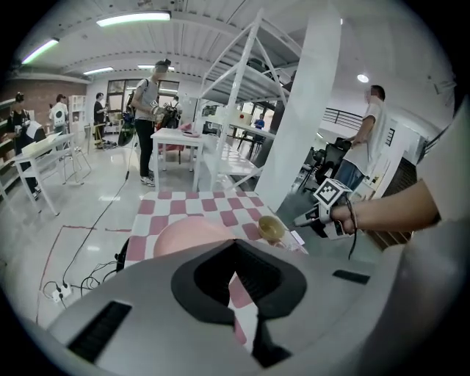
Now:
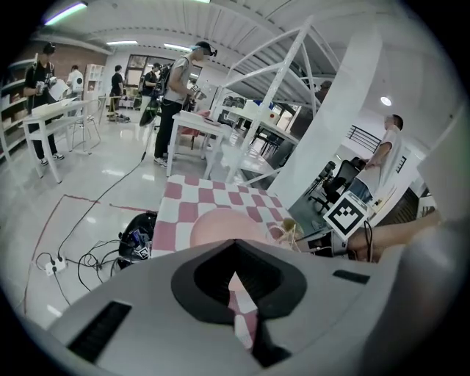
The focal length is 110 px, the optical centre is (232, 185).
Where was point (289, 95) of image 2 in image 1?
[259, 92]
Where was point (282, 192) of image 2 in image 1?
[267, 189]
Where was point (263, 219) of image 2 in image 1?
[239, 221]
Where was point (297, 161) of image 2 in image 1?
[276, 156]
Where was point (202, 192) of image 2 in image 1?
[174, 205]
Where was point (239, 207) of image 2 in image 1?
[212, 213]
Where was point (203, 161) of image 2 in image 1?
[192, 174]
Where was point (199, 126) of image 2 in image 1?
[177, 140]
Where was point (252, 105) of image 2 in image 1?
[222, 110]
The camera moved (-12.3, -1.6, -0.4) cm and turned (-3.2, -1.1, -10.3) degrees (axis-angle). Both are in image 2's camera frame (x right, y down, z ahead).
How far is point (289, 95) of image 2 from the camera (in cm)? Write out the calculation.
In image 1: (259, 92)
Lens distortion: too large to triangulate
Estimated depth ≈ 92.8 cm
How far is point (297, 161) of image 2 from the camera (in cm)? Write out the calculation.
In image 1: (276, 156)
Lens distortion: too large to triangulate
Estimated depth ≈ 84.5 cm
